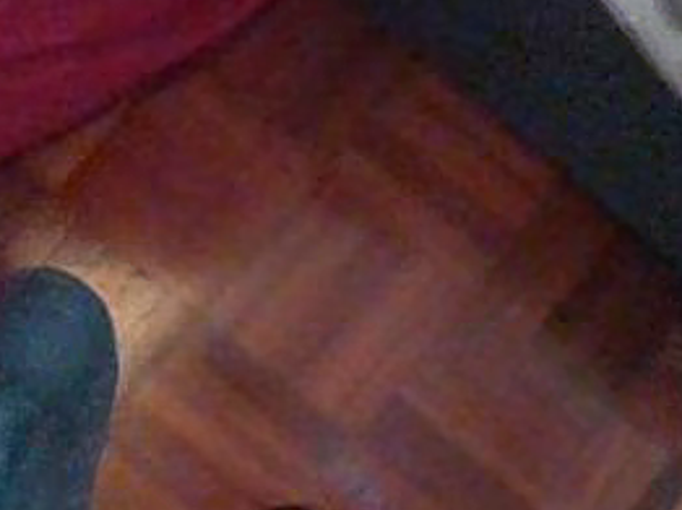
Question: I want to know how far the wooden floor located at [344, 334] is from point [652, 84].
Answer: Approx. 26.0 cm

Question: Tell me the distance between point [477, 370] and point [352, 110].
Answer: Approx. 19.0 cm

Question: Work out how far the wooden floor located at [344, 334] is from the camera's viewpoint.
Answer: Approx. 68.1 cm

Question: Taking 29 cm as the threshold, is point [292, 347] beyond it from the camera? (Y/N)
Answer: Y

Question: How far does the camera sit from point [175, 370]?
Answer: Approx. 66.8 cm

Question: How far does the camera sit from point [652, 84]?
Answer: Approx. 51.4 cm

Question: Find the depth of point [352, 110].
Answer: Approx. 70.0 cm

